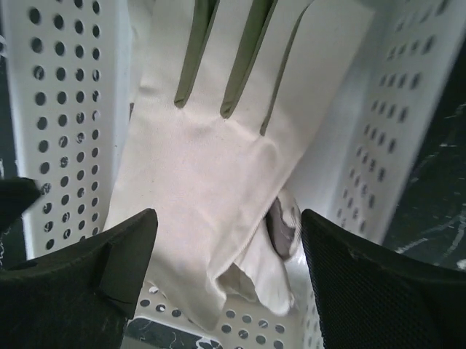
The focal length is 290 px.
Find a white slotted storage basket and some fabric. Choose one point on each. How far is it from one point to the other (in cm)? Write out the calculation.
White slotted storage basket: at (68, 46), depth ≈ 18.1 cm
Fabric: at (211, 172), depth ≈ 21.3 cm
Difference in the image plane ≈ 12.0 cm
Depth difference = 21.3 - 18.1 = 3.2 cm
Straight-line distance = √(difference in the image plane² + depth difference²) = √(12.0² + 3.2²) = 12.4 cm
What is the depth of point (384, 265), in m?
0.08
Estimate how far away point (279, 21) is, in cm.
16.4
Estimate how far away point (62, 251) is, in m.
0.09
